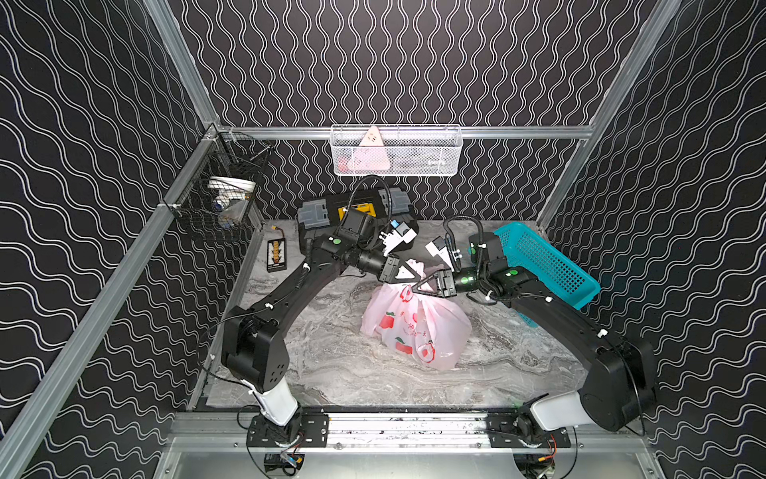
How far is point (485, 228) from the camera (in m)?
1.220
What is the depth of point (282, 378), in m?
0.512
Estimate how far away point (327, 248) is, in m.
0.593
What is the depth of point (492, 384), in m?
0.834
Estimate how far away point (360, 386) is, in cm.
82.9
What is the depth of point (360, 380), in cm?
84.3
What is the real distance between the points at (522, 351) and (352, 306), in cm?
54.4
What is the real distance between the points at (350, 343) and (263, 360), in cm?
47.7
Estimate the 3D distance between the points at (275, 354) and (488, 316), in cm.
71.6
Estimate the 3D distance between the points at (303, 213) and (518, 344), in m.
0.811
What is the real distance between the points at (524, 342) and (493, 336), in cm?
9.3
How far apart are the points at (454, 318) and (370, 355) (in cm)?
27.8
